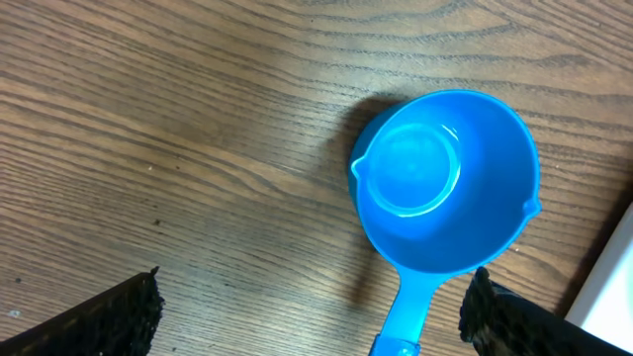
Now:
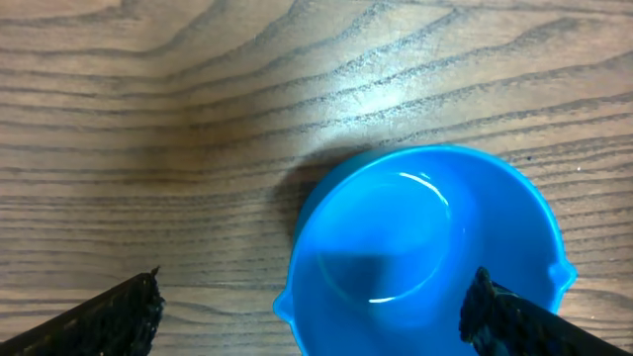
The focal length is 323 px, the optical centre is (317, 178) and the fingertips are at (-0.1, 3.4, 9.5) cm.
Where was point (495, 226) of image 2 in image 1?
[490, 171]
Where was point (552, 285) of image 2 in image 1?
[523, 213]
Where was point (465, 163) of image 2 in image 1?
[482, 110]
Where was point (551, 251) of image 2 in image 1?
[529, 191]
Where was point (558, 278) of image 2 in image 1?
[528, 210]
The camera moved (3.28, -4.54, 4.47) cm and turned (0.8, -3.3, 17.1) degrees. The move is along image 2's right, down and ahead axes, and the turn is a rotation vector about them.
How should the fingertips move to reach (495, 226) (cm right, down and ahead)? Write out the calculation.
Same point in image 1: (490, 171)
Lens distortion: small
Corrected for the turn = (490, 171) rotated by (-0.8, 3.3, -17.1) degrees = (505, 120)
Disparity in y = 120 − 226 = -106 px
Pixels from centre = 120 − 178 = -58 px
Depth = (focal length × move down − pixels from centre × move ahead) ÷ disparity = (323 × (-4.54) − (-58) × 4.47) ÷ (-106) = (-1466.42 − (-259.26)) ÷ (-106) = -1207.16 ÷ (-106) = 11.4 cm
Right of the camera = (x − centre x) × depth ÷ focal length = (495 − 317) × 11.4 ÷ 323 = 6.3 cm
Down from the camera = (y − centre y) × depth ÷ focal length = (226 − 178) × 11.4 ÷ 323 = 1.7 cm
From the fingertips = (right, down, depth) − fingertips = (6.3, 1.7, 11.4) − (-0.1, 3.4, 9.5) = (6.4, -1.7, 1.9) cm
Would the fingertips close on that exact spot? no
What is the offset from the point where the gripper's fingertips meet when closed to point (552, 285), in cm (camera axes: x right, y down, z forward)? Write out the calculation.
Same point in image 1: (523, 213)
Lens distortion: small
Corrected for the turn = (523, 213) rotated by (-0.8, 3.3, -17.1) degrees = (552, 151)
Disparity in y = 151 − 285 = -134 px
Pixels from centre = 151 − 178 = -27 px
Depth = (focal length × move down − pixels from centre × move ahead) ÷ disparity = (323 × (-4.54) − (-27) × 4.47) ÷ (-134) = (-1466.42 − (-120.69)) ÷ (-134) = -1345.73 ÷ (-134) = 10.0 cm
Right of the camera = (x − centre x) × depth ÷ focal length = (552 − 317) × 10.0 ÷ 323 = 7.3 cm
Down from the camera = (y − centre y) × depth ÷ focal length = (285 − 178) × 10.0 ÷ 323 = 3.3 cm
From the fingertips = (right, down, depth) − fingertips = (7.3, 3.3, 10.0) − (-0.1, 3.4, 9.5) = (7.4, -0.1, 0.5) cm
Would the fingertips close on that exact spot? no
